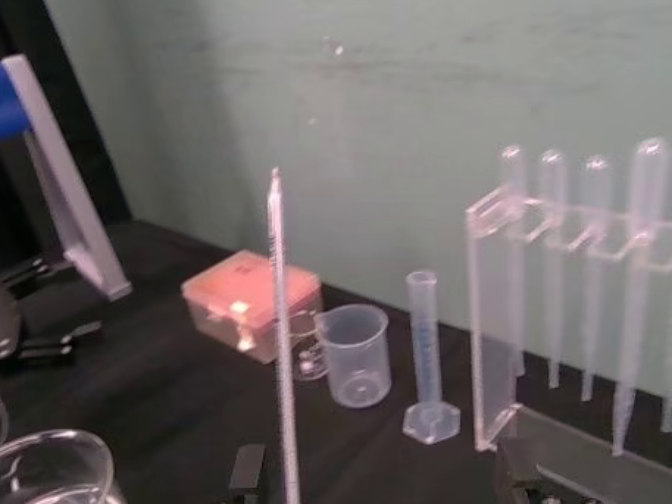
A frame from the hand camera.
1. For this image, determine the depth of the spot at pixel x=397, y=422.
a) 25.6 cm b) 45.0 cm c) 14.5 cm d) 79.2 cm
b) 45.0 cm
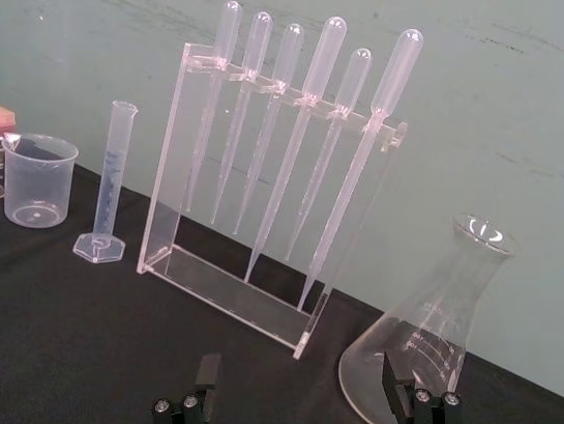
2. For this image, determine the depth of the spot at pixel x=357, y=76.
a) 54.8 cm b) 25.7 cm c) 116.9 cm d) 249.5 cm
b) 25.7 cm
